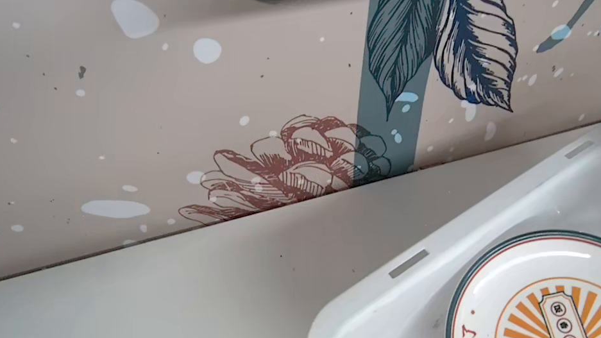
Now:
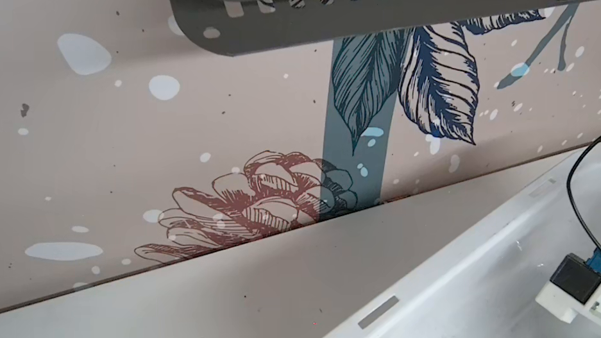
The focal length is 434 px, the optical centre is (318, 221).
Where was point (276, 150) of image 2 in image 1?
[312, 114]
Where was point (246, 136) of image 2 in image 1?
[283, 102]
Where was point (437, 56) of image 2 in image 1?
[474, 18]
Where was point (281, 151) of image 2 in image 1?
[317, 115]
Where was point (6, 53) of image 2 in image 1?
[66, 17]
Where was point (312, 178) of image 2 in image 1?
[346, 143]
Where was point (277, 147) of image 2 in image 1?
[313, 112]
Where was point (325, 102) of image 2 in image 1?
[360, 66]
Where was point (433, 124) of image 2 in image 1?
[469, 89]
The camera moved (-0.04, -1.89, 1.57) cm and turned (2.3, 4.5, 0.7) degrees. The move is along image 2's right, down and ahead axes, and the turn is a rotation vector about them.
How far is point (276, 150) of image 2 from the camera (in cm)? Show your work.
In image 1: (312, 114)
Lens distortion: small, but non-square pixels can throw off triangulation
Depth ~ 45.5 cm
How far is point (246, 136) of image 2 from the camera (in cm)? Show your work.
In image 1: (283, 102)
Lens distortion: small, but non-square pixels can throw off triangulation
Depth ~ 42.6 cm
